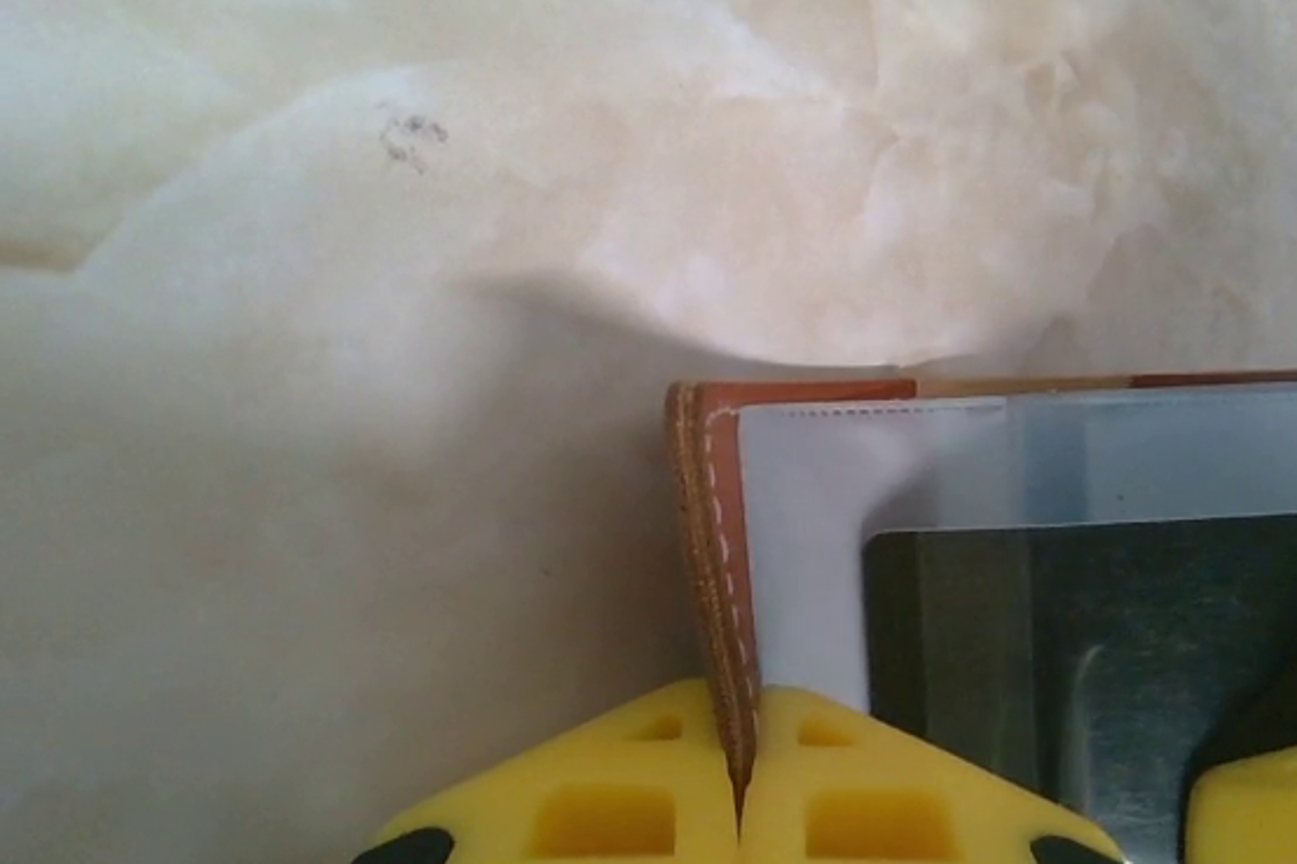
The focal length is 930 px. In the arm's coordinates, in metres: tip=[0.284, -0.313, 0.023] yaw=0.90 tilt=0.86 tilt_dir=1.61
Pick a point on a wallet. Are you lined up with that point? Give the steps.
Wallet: at (792, 471)
Where the gripper would land if it went straight down: (682, 714)
Error right in the picture ≈ 0.013 m
Error up in the picture ≈ 0.027 m
Picture right, in the arm's axes = (cos(yaw), sin(yaw)) = (cos(0.90), sin(0.90)) = (0.622, 0.783)
Picture up, in the arm's axes = (-sin(yaw), cos(yaw)) = (-0.783, 0.622)
Move = error right * picture right + error up * picture up = 0.013 * (0.622, 0.783) + 0.027 * (-0.783, 0.622) = (-0.013, 0.027) m
Target = tip + move = (0.284, -0.313) + (-0.013, 0.027) = (0.271, -0.286) m
Length of the move = sqrt((-0.013)^2 + 0.027^2) = 0.030 m
Lined up (within 0.02 m)? 0.030 >= 0.02, so no
